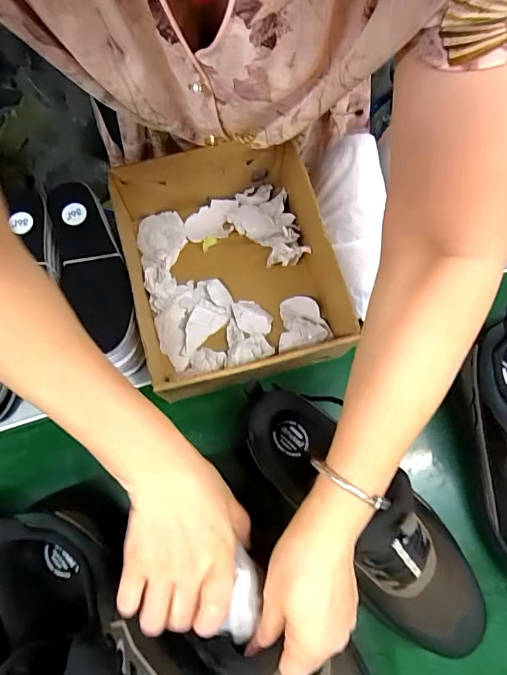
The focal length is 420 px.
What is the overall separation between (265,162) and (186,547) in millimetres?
438

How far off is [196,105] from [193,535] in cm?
32.2

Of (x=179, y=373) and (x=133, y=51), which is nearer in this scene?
(x=133, y=51)

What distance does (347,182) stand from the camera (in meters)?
0.506

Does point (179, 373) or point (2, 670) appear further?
point (179, 373)

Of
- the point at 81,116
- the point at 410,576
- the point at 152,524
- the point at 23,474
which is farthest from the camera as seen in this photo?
the point at 81,116

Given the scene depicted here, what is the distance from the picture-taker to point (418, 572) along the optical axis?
0.380 meters

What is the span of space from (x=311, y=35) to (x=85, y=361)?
0.821ft

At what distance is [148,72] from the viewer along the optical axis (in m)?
0.288

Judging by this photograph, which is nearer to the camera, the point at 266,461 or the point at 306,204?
the point at 266,461

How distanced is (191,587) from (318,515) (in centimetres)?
10.7

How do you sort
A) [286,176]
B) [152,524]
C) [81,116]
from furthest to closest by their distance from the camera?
1. [81,116]
2. [286,176]
3. [152,524]

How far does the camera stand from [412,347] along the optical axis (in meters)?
0.277

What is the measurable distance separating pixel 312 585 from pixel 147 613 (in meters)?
0.119

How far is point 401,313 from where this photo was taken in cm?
28.4

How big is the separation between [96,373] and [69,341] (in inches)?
1.17

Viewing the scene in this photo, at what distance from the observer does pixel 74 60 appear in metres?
0.248

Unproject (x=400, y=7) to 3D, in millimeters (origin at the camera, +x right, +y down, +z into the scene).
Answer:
(68, -153, 194)

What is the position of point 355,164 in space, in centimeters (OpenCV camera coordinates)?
(12.1, -20.6, 50.0)

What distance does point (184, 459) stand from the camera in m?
0.318

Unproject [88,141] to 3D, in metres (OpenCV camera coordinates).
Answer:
(-0.453, -0.540, 1.155)

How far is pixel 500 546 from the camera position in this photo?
1.462ft

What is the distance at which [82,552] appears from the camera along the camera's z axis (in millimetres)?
384
